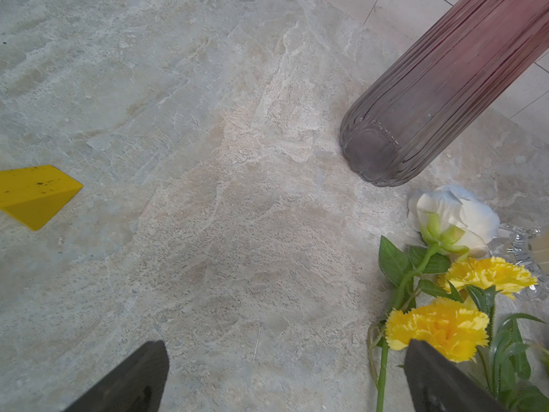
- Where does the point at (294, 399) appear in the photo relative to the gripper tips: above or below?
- In the photo, the point at (294, 399) is below the gripper tips.
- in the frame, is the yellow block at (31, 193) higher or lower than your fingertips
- The yellow block at (31, 193) is higher in the frame.
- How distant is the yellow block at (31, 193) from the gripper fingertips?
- My estimate: 0.186 m.
